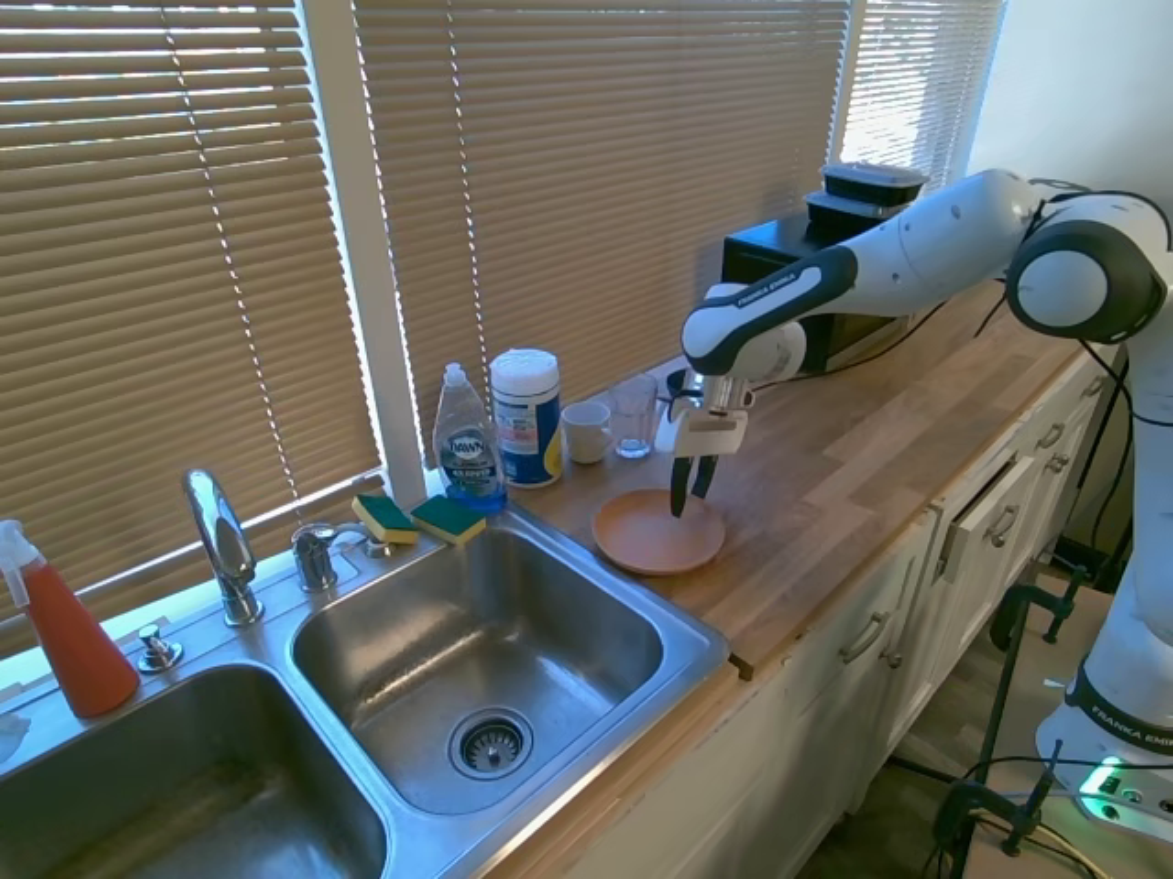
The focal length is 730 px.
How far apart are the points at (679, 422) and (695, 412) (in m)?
0.036
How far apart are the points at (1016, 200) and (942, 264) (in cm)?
8.5
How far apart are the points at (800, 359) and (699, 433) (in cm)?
17.7
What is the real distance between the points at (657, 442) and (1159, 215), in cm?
60.2
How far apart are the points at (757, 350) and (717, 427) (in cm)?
19.4
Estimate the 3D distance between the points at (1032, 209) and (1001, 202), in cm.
3.1
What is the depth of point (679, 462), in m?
1.080
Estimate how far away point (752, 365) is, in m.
0.952
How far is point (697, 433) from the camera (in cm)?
106.4
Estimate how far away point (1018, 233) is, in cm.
71.5
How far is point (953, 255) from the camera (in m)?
0.747
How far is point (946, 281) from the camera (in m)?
0.770
